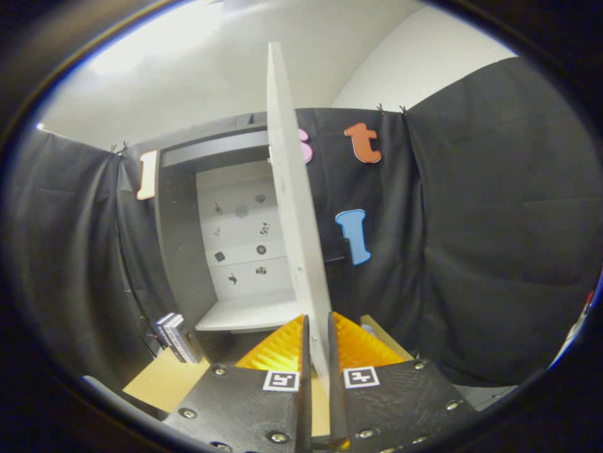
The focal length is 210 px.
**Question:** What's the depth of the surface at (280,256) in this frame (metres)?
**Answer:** 0.796 m

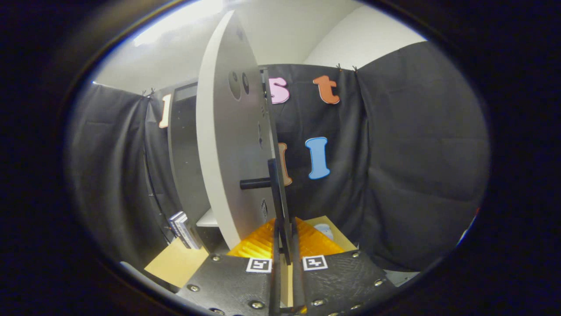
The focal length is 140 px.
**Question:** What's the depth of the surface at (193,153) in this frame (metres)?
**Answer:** 0.541 m

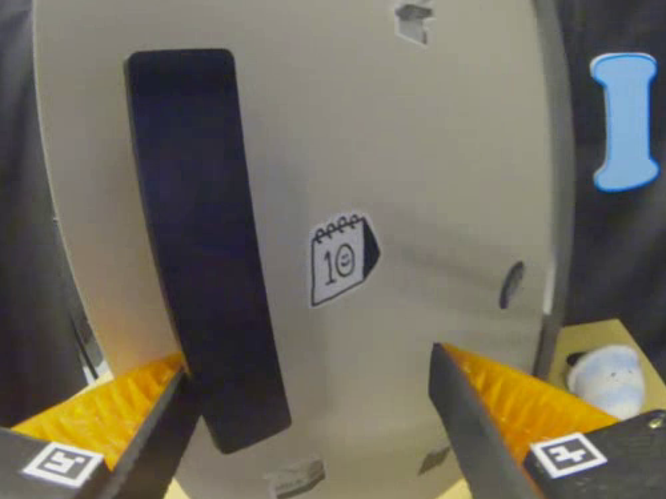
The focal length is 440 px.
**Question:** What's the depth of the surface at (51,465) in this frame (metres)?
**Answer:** 0.069 m

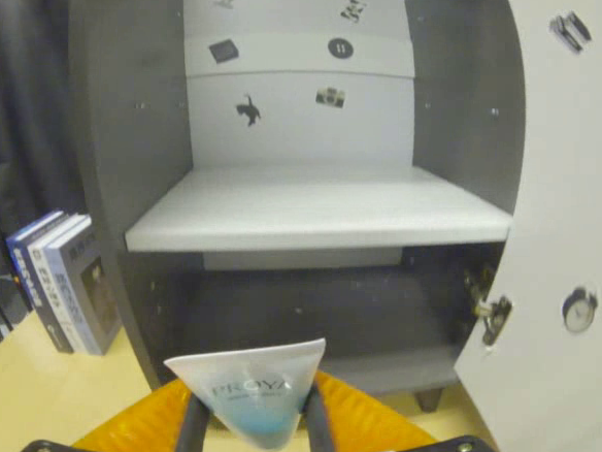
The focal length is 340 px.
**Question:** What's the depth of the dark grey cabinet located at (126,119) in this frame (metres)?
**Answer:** 0.233 m

